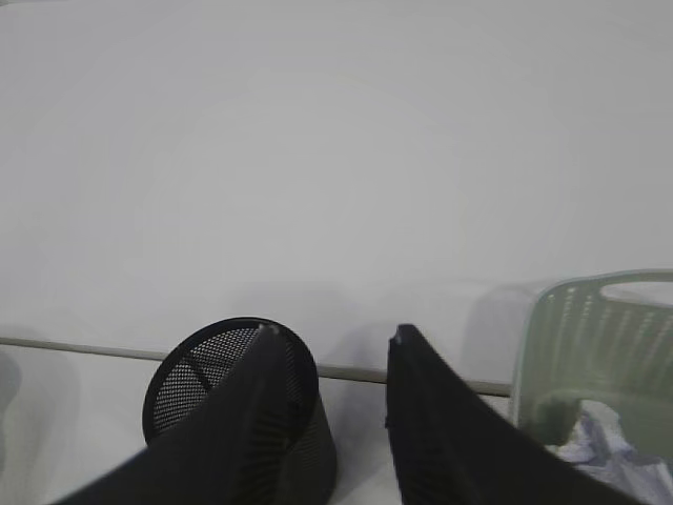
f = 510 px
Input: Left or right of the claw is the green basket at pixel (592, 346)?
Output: With respect to the fingers, the green basket at pixel (592, 346) is located on the right.
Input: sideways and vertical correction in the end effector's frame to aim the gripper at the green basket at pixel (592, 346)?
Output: To center the green basket at pixel (592, 346) on the tool axis, the gripper moves 15.7 cm to the right and 11.7 cm down.
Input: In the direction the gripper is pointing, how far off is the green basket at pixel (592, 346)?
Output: The approach depth from the fingertips to the green basket at pixel (592, 346) is about 15.0 cm.
